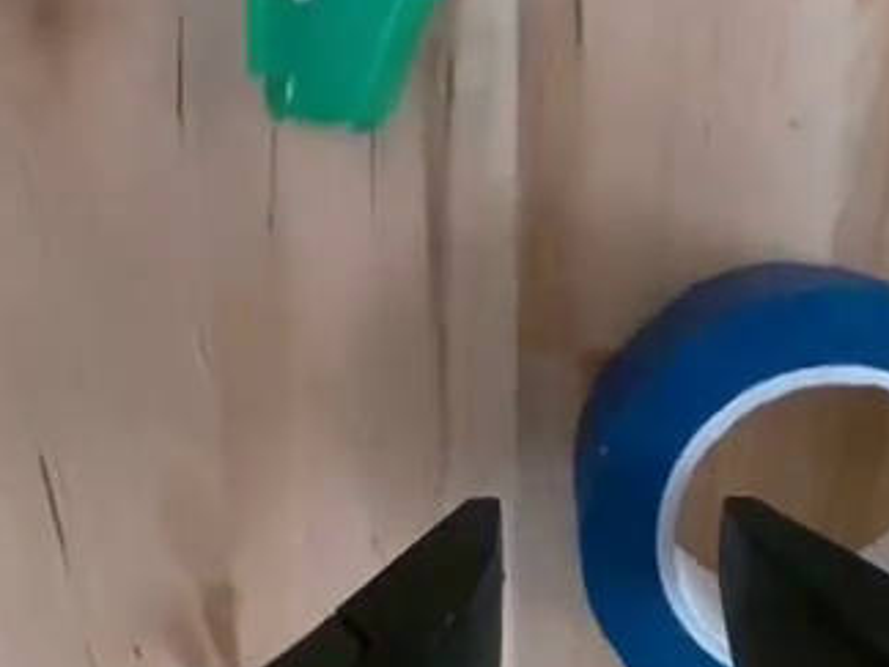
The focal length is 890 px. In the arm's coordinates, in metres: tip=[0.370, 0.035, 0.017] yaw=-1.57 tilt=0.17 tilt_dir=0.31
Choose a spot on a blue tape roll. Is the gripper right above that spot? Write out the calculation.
Blue tape roll: pixel (838, 495)
Going straight down, the gripper lands at: (621, 526)
Offset right in the image ~ 0.035 m
Offset up in the image ~ -0.005 m, after correcting for the viewing angle (in raw pixels, the point is above the landing spot)
Image right, in the arm's axes = (cos(yaw), sin(yaw)) = (cos(-1.57), sin(-1.57)) = (0.001, -1.000)
Image up, in the arm's axes = (-sin(yaw), cos(yaw)) = (1.000, 0.001)
Move = offset right * image right + offset up * image up = 0.035 * (0.001, -1.000) + (-0.005) * (1.000, 0.001) = (-0.005, -0.035) m
New position = tip + move = (0.370, 0.035) + (-0.005, -0.035) = (0.365, 0.000) m
Distance to move = sqrt((-0.005)**2 + (-0.035)**2) = 0.035 m
Lined up (within 0.02 m)? 0.035 >= 0.02, so no
